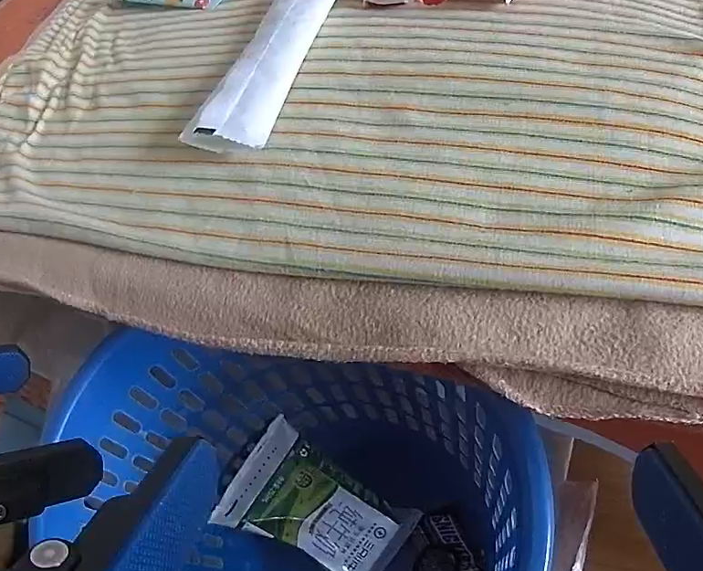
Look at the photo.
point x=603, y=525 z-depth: 39.6 centimeters
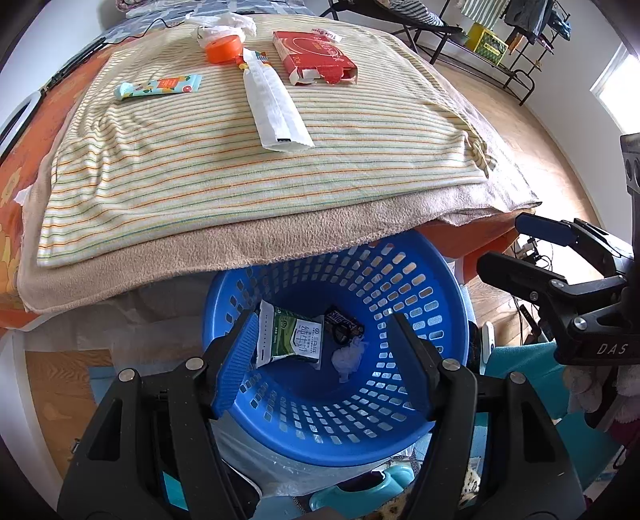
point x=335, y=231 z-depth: 17.0 centimeters
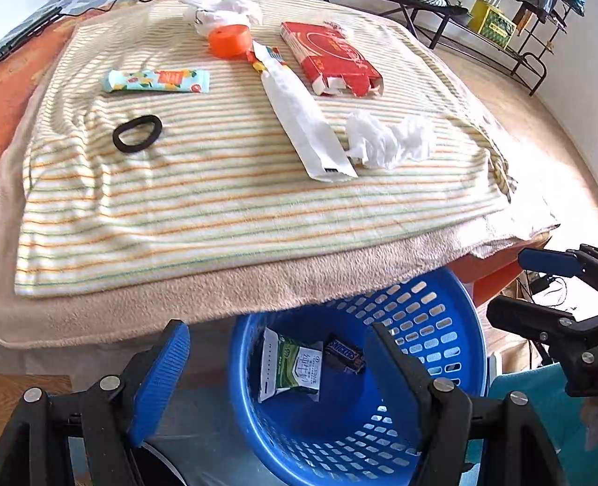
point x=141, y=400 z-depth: 6.2 centimeters
